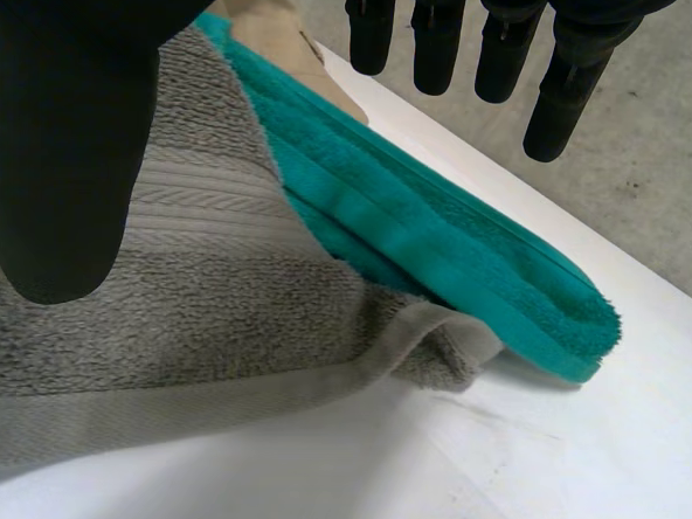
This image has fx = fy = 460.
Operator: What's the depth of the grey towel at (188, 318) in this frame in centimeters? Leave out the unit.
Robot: 16.8
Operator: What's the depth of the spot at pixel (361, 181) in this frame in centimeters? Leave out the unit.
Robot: 22.7
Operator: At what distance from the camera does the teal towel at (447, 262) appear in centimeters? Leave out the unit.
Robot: 23.4
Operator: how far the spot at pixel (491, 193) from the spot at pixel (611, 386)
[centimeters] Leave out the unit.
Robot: 30.1
